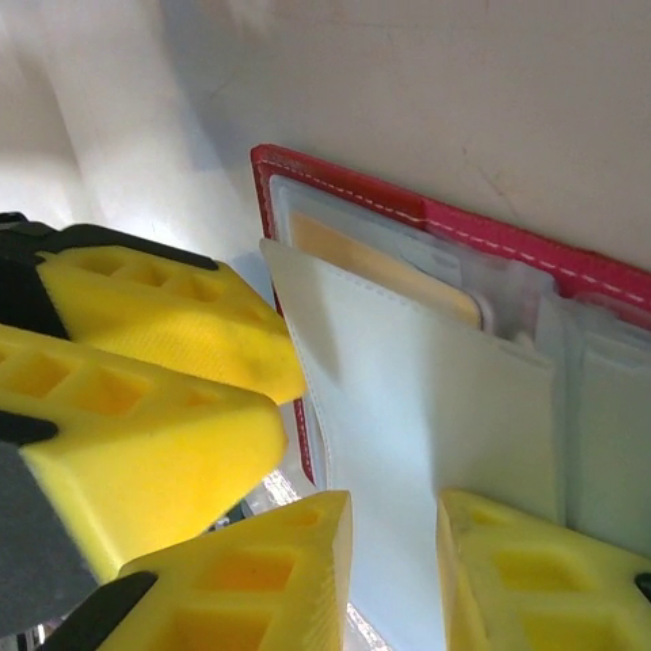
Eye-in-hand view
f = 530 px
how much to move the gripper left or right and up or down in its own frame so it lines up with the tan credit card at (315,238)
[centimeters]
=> 1.6 cm to the left and 4.1 cm up.
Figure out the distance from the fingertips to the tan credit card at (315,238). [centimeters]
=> 5.4 cm.
